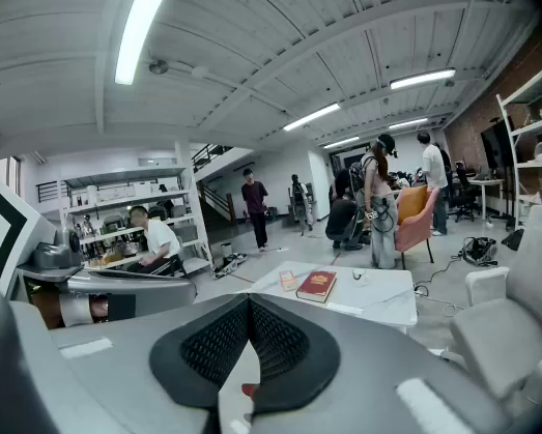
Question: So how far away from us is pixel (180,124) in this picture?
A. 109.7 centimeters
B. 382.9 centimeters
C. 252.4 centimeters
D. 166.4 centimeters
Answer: C

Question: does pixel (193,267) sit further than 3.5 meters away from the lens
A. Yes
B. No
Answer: B

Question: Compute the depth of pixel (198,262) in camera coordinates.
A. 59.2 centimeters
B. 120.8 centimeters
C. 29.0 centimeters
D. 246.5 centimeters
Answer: D

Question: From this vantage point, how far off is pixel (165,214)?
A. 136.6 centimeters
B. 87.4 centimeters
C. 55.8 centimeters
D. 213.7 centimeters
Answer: D

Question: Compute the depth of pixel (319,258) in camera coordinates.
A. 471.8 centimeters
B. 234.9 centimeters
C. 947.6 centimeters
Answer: B

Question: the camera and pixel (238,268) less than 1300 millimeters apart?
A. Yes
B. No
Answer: B

